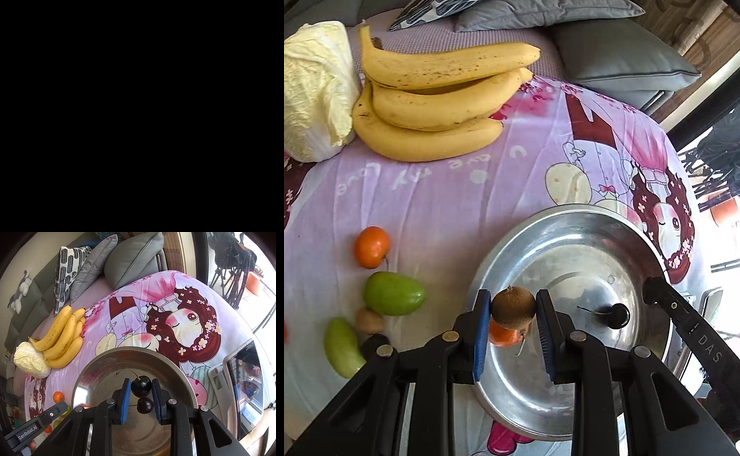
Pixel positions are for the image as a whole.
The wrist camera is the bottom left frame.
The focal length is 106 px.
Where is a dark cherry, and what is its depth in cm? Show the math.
Pixel: (141, 387)
Endpoints: (135, 379), (148, 395)
Span in pixels = sqrt((148 - 135)^2 + (395 - 379)^2) = 21 px
Actual span: about 2.5 cm
Distance = focal length * actual span / span in pixels = 106 * 2.5 / 21 = 12.6 cm
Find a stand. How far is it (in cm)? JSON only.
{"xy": [220, 390], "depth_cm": 12.8}
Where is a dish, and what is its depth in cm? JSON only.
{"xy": [90, 370], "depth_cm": 19.3}
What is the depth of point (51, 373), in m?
0.28
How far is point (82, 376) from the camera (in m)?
0.19
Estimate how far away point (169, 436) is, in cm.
12.6
